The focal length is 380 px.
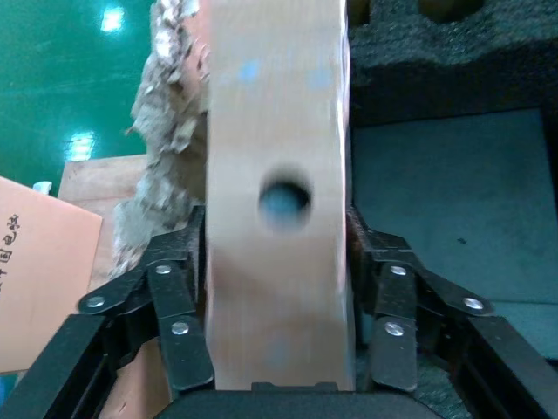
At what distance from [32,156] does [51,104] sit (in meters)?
0.22

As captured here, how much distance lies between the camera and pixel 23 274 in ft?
2.80

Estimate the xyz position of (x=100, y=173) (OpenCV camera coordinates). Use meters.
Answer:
(-0.586, -0.119, 1.205)

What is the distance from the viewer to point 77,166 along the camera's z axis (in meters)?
1.25

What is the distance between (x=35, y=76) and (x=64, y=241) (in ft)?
3.08

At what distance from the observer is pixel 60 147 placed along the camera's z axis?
1.38 m

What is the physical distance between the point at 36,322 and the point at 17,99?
1093 mm

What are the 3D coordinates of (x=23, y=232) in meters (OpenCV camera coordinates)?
(-0.607, 0.055, 0.853)

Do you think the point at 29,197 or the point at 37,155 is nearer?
the point at 29,197

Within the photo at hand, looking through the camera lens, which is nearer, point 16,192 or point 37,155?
point 16,192

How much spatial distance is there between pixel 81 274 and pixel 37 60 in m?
1.04

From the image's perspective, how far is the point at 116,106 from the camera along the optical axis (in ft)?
4.34

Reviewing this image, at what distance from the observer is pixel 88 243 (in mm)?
1064

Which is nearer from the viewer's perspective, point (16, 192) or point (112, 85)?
point (16, 192)

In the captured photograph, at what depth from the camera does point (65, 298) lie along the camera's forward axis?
3.214 ft

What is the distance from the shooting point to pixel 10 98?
153.0cm

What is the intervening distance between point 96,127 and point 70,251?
0.54m

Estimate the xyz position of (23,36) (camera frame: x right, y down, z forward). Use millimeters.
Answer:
(-1109, -754, 1570)

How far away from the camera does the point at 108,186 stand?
3.874 feet

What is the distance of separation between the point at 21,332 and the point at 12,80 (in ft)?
3.99

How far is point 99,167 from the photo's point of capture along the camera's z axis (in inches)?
47.80
